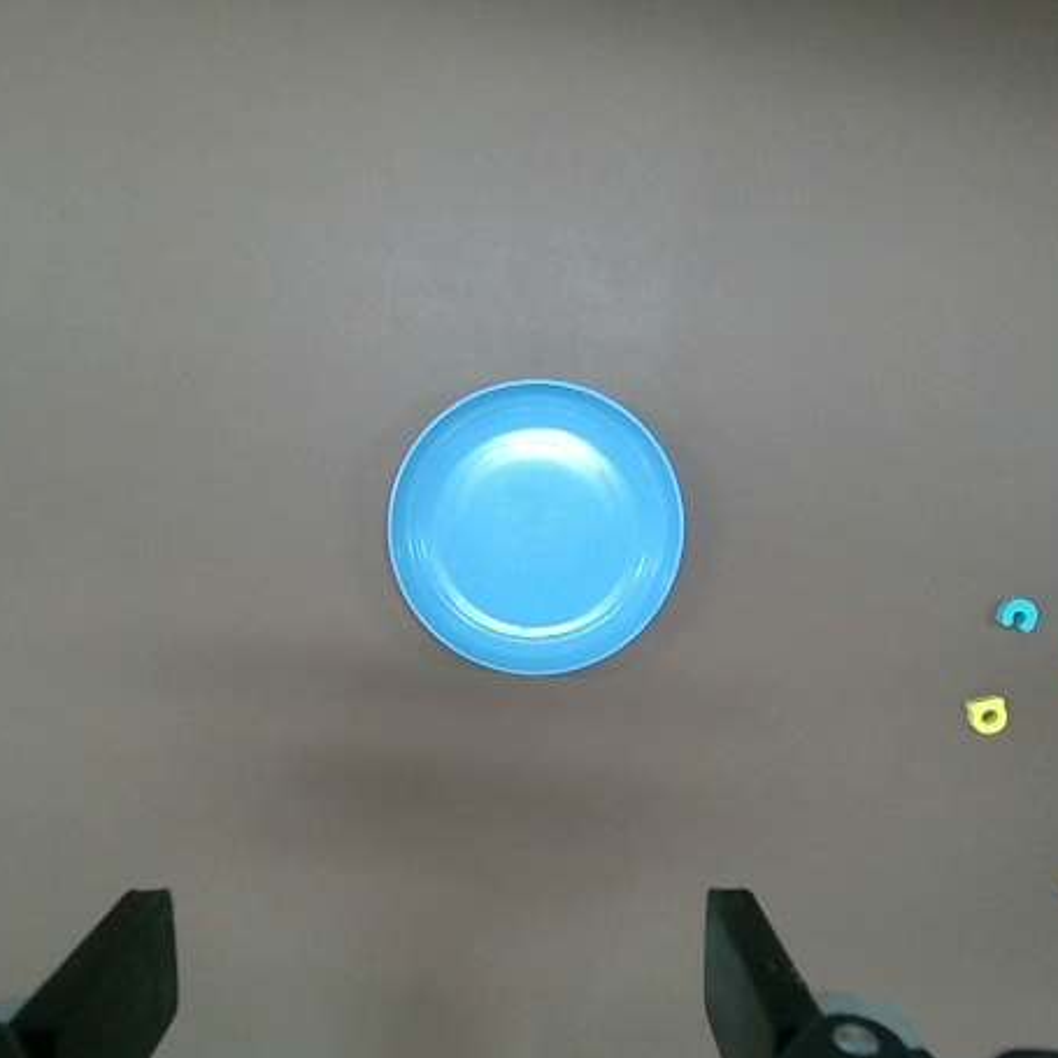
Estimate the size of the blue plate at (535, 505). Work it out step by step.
Physical size ≈ 19.5 cm
Edge pixels: (389, 527), (682, 527)
Apparent size = 682 − 389 = 293 px
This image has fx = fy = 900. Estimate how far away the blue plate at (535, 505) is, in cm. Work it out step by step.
Distance = focal length × physical size ÷ apparent size = 900 × 19.5 ÷ 293 = 59.9 cm
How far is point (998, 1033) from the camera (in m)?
0.670
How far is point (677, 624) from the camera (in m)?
0.633
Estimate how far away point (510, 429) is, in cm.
60.5
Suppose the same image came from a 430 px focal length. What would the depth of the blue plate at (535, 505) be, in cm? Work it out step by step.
Distance = focal length × physical size ÷ apparent size = 430 × 19.5 ÷ 293 = 28.6 cm
